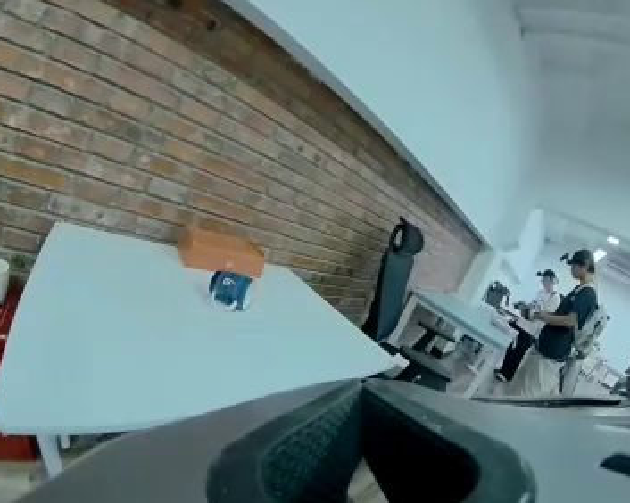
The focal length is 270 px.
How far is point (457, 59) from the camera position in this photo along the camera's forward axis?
1.014 metres

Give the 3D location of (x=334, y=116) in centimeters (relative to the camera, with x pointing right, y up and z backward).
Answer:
(6.5, 51.0, -95.7)

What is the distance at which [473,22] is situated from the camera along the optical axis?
95.7cm

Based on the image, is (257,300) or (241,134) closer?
(257,300)

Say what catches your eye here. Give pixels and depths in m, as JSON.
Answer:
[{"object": "cup", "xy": [229, 289], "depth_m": 0.603}]

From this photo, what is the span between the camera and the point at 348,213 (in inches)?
47.73

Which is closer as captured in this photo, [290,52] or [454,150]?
[290,52]

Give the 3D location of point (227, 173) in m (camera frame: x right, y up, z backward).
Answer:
(-0.276, 0.241, -0.823)

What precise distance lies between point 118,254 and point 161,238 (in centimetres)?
17.9

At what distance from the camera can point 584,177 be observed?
6.364 feet

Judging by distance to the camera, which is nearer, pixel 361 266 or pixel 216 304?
pixel 216 304

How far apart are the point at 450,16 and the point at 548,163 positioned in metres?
2.439

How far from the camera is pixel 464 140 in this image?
4.353 feet

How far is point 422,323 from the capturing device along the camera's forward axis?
58.71 inches

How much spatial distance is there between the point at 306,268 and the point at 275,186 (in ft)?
1.323

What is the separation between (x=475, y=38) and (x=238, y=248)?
1.517 metres

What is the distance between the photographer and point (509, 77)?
137.1 centimetres

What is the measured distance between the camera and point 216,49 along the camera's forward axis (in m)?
0.642
